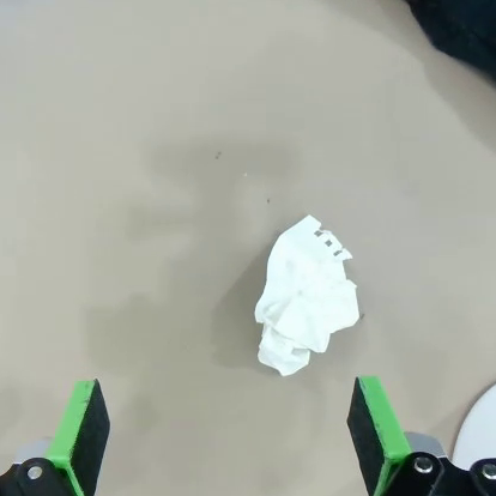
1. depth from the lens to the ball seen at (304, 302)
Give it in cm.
22.8cm
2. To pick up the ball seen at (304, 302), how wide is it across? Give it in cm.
6.5cm
